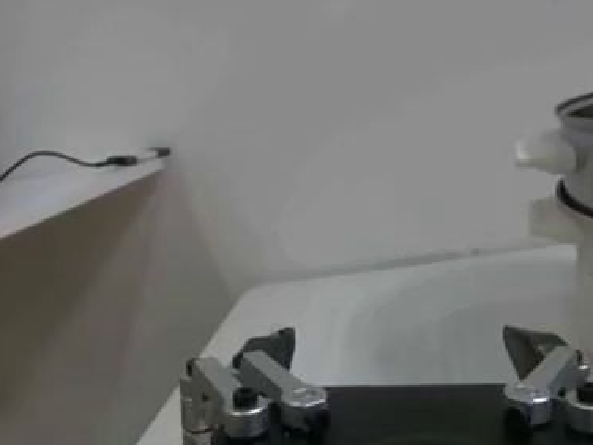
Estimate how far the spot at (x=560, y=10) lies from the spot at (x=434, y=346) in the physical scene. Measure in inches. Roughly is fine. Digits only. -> 17
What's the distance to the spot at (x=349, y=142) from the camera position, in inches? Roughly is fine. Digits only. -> 28
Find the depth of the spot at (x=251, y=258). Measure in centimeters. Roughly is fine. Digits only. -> 79
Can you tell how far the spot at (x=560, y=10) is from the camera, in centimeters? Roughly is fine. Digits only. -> 60
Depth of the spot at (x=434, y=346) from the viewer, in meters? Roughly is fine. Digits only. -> 0.51
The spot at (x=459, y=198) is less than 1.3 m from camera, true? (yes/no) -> Yes
